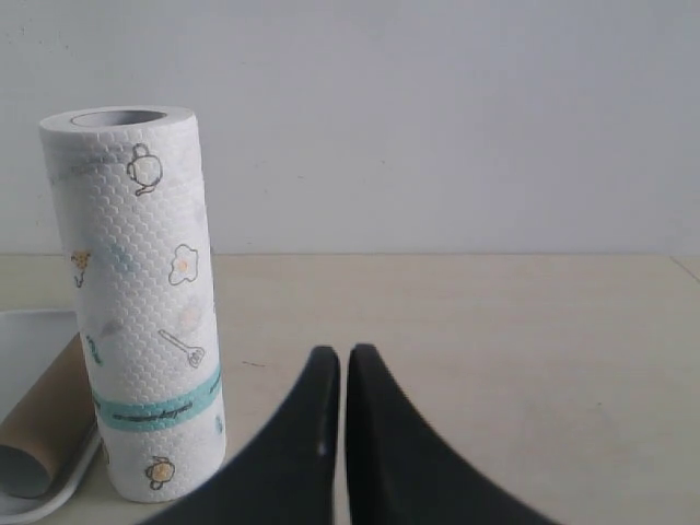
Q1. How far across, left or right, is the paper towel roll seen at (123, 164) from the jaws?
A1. left: 11.3 cm

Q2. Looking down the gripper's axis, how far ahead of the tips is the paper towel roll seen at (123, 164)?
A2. about 17.5 cm

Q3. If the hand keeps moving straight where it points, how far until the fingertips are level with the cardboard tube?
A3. about 20.5 cm

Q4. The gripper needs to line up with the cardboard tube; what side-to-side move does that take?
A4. left: 20.5 cm

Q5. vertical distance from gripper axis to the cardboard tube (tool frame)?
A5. down: 18.0 cm

